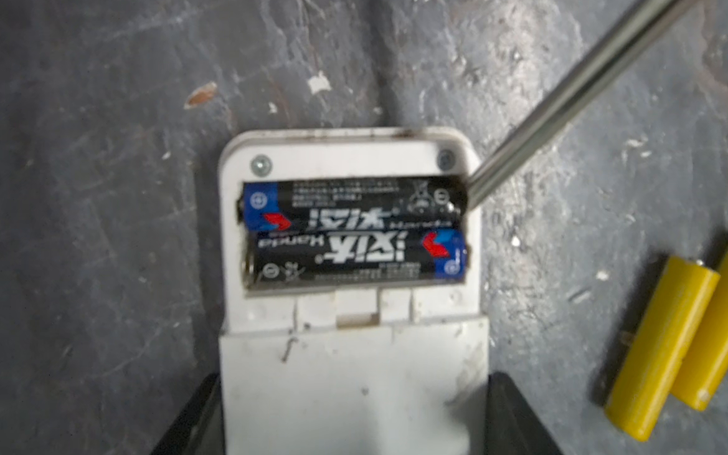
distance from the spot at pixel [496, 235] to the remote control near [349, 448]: 5.4 cm
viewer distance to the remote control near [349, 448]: 9.1 cm
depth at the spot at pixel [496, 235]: 10.4 cm
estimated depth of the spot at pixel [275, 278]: 8.4 cm
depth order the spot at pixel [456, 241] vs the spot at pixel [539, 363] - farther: The spot at pixel [539, 363]
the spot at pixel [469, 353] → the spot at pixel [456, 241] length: 2.2 cm
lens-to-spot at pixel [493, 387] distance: 9.3 cm
